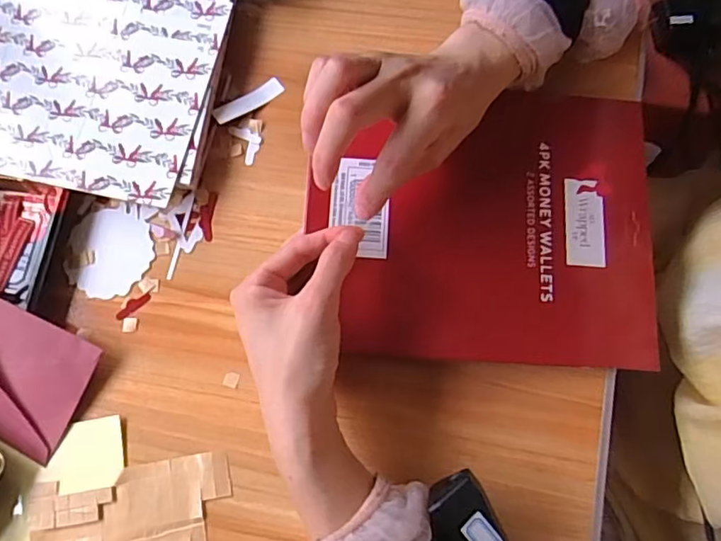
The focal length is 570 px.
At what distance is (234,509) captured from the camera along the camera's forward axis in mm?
376

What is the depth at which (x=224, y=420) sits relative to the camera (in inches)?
15.38

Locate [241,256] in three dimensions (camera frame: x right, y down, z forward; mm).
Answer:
(-88, -10, 419)

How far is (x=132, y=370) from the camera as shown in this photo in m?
0.407

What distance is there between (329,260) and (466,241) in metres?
0.105

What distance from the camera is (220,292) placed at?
41.3cm

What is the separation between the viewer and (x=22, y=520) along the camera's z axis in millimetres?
385

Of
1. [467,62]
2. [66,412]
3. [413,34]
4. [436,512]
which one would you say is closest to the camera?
[436,512]

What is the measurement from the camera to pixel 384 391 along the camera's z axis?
38.3cm

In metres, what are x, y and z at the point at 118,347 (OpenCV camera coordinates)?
(-0.176, 0.056, 0.411)

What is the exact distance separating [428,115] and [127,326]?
265 millimetres

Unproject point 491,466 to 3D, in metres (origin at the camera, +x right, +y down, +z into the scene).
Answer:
(0.085, 0.126, 0.365)

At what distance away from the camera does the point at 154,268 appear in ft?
1.389

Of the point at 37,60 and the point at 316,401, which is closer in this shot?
the point at 316,401

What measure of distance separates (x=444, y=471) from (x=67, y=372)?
269mm

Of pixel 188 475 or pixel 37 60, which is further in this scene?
pixel 37 60

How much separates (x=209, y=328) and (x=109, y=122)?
177 mm

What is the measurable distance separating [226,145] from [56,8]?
189mm

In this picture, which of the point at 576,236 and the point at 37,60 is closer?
the point at 576,236

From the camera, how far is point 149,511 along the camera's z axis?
379 millimetres

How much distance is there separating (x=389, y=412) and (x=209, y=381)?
12.9 centimetres

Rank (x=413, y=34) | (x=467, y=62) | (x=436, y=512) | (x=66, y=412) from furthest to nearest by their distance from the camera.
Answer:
1. (x=413, y=34)
2. (x=66, y=412)
3. (x=467, y=62)
4. (x=436, y=512)

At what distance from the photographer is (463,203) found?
39.0cm
